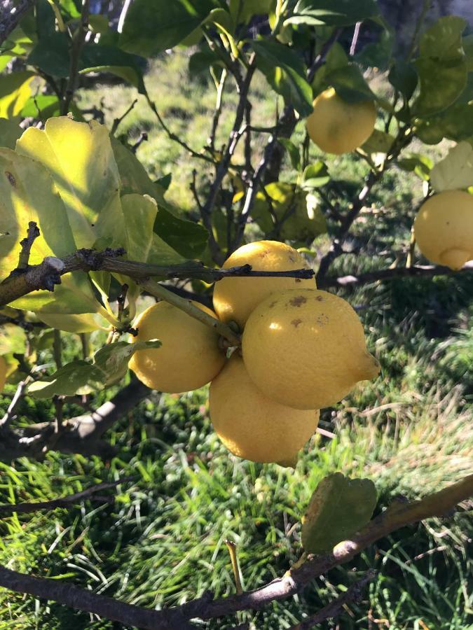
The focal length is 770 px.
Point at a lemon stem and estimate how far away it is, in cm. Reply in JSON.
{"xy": [191, 310], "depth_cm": 47.3}
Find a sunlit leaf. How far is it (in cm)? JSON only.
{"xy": [90, 372], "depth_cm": 45.7}
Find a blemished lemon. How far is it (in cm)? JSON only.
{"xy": [305, 349], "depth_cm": 44.7}
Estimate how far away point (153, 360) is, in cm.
51.3
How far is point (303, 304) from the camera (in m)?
0.45
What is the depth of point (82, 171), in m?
0.45
